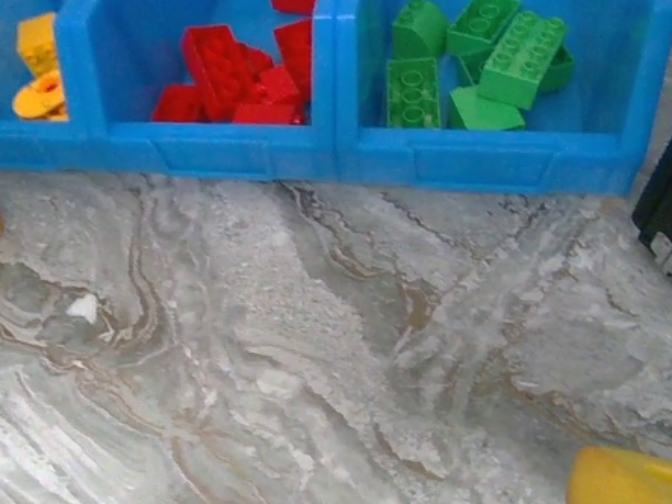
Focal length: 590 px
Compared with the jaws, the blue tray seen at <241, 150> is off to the left.
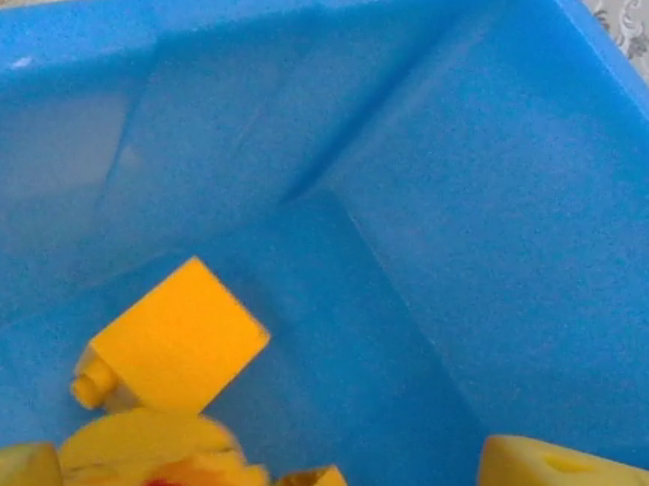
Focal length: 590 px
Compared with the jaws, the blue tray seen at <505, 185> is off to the right.
